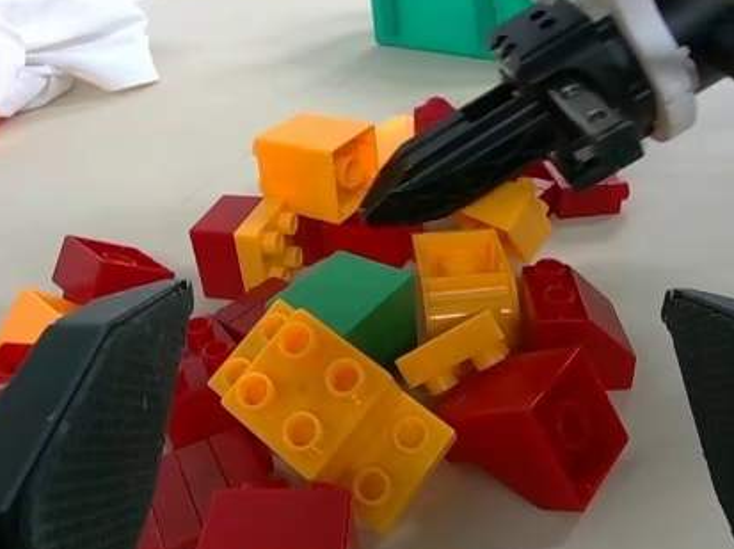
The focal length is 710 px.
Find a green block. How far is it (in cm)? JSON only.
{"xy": [363, 297], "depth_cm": 21.0}
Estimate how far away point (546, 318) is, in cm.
20.8
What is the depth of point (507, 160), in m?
0.233
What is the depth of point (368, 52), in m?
0.592
